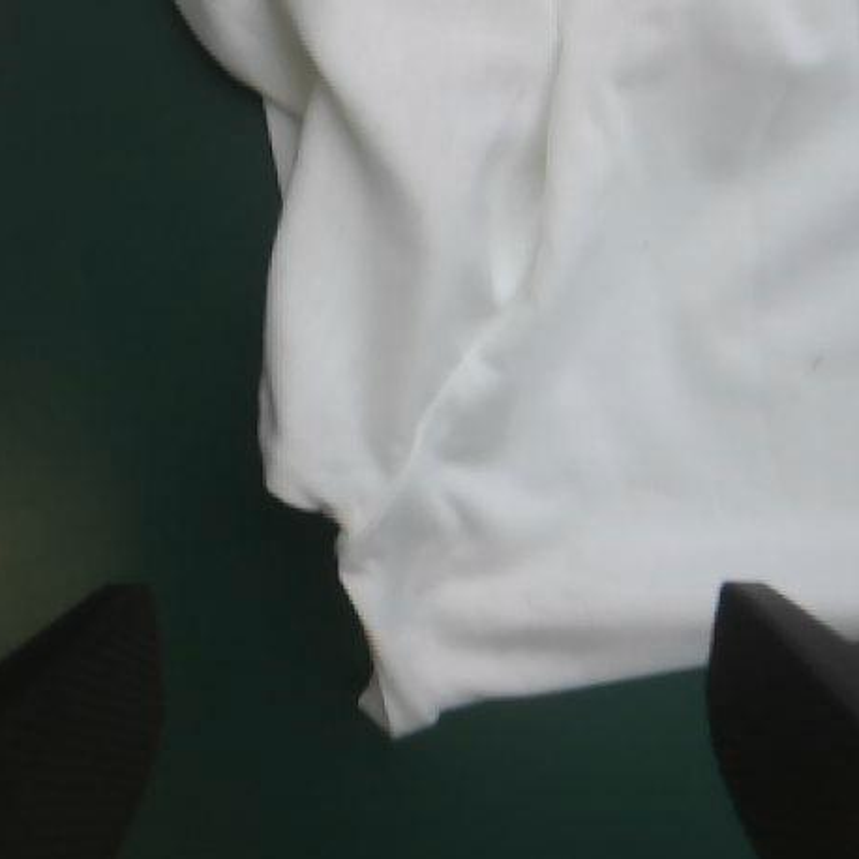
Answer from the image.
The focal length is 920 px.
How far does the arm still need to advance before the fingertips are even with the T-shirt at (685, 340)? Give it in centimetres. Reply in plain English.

Moving straight along its axis, the tool tip reaches the level of the T-shirt at (685, 340) after 15.3 centimetres.

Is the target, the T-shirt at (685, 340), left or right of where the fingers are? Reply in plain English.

Measured against the claw, the T-shirt at (685, 340) lies right.

